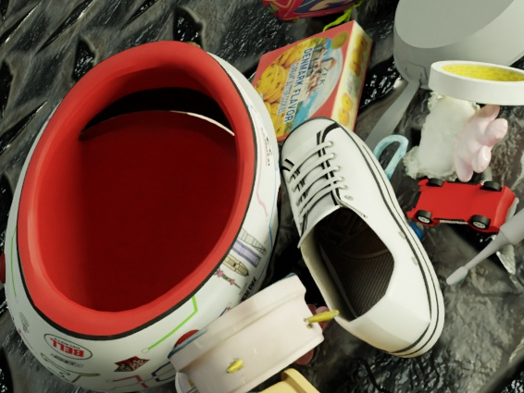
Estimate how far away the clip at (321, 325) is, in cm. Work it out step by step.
Opposite edges: (321, 305), (306, 364)
Actual size ≈ 5.4 cm
Size in pixels = √((321 − 306)² + (364 − 305)²) = 61 px
Focal length ≈ 850 px
Depth = focal length × actual size / size in pixels = 850 × 5.4 / 61 = 75.2 cm
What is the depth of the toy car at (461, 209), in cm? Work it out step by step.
Opposite edges: (416, 200), (510, 212)
Actual size ≈ 7.9 cm
Size in pixels = √((510 − 416)² + (212 − 200)²) = 95 px
Depth = focal length × actual size / size in pixels = 850 × 7.9 / 95 = 70.7 cm
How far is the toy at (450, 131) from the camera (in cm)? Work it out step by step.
Opposite edges: (407, 173), (499, 107)
Actual size ≈ 10.0 cm
Size in pixels = √((499 − 407)² + (173 − 107)²) = 113 px
Depth = focal length × actual size / size in pixels = 850 × 10.0 / 113 = 75.2 cm
